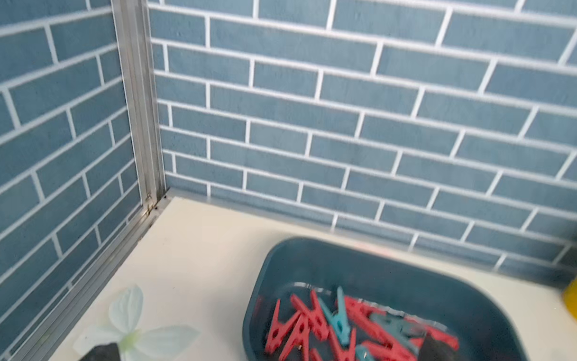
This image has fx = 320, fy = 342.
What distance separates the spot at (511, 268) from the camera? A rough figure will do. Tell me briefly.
51 cm, roughly.

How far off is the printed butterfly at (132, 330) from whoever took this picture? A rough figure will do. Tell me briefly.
33 cm or so.

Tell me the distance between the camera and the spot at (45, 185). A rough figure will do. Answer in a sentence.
The depth is 34 cm.

